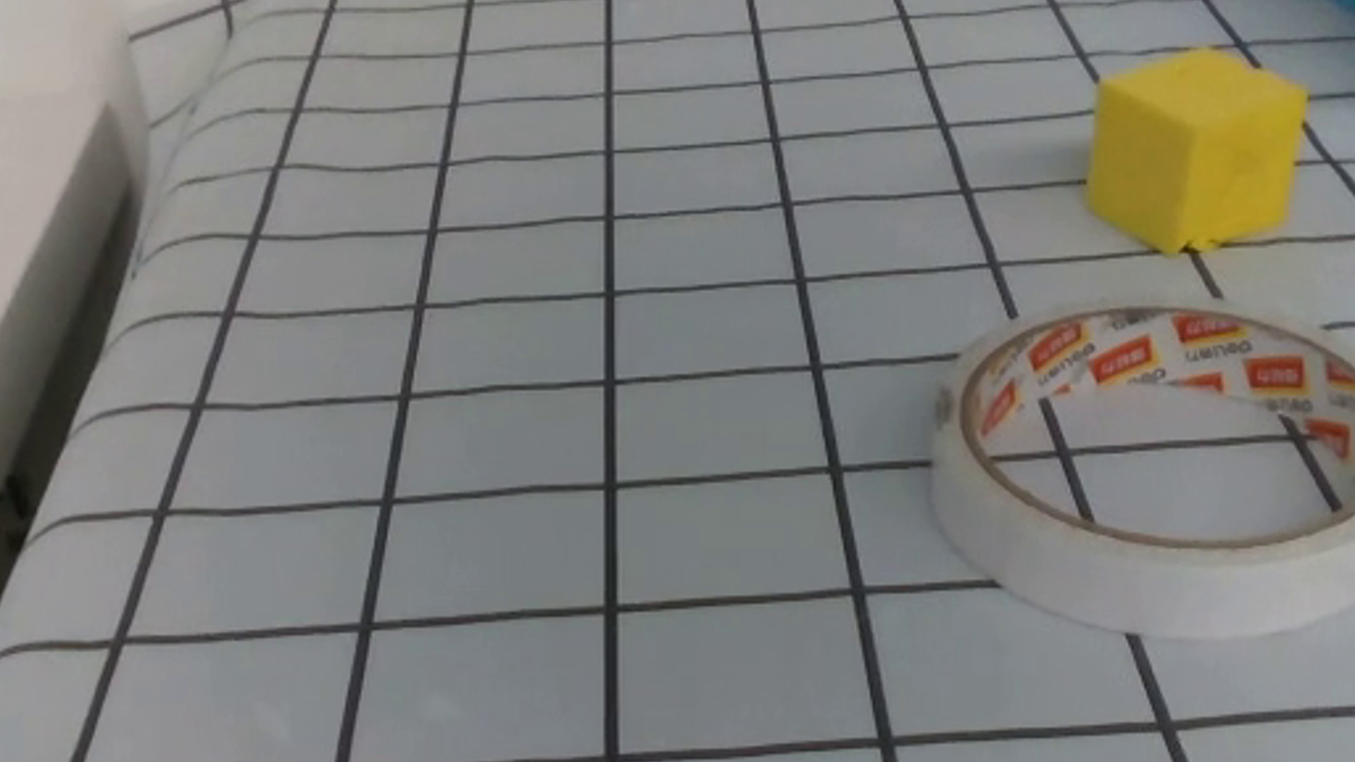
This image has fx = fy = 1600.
Please report the distance between the lens and the tape roll.
Answer:
13.5 inches
gripper aperture needed for the yellow cube?
Answer:
1.9 inches
Measure how far the tape roll at (1171, 465) and the yellow cube at (1195, 148) are from each other.
Answer:
3.7 inches
At what distance from the camera does the yellow cube appear?
Answer:
15.3 inches
